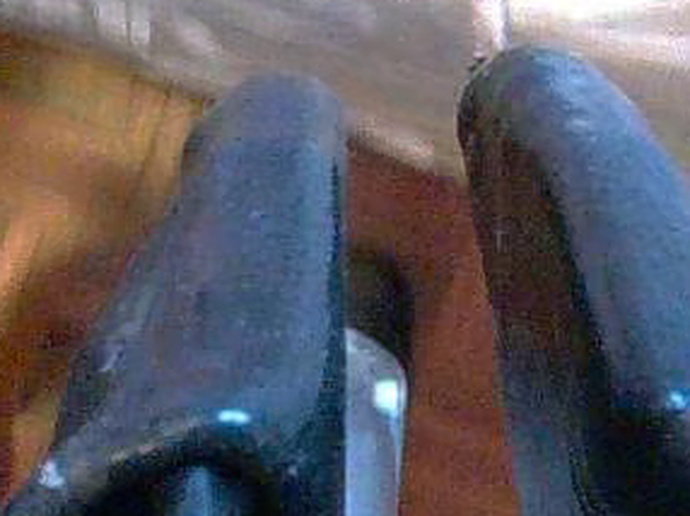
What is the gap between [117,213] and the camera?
705 millimetres

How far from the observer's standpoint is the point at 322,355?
62mm

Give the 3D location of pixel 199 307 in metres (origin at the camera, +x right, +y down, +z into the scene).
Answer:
(-0.009, 0.003, 0.062)

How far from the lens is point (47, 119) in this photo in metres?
0.699

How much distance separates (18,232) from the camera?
714mm

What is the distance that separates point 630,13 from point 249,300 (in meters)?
0.235

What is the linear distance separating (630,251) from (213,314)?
27 millimetres

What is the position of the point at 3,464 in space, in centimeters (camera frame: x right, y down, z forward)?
(-24.6, 14.7, 73.4)

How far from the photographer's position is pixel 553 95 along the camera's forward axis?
0.259 ft

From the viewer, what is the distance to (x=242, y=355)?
0.060 m

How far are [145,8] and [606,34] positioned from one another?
17.4cm

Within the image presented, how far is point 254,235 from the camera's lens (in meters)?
0.066

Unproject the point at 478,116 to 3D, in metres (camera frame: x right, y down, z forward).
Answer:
(0.012, -0.013, 0.088)

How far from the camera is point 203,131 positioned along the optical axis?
0.079 meters

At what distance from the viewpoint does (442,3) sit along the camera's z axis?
0.291 meters
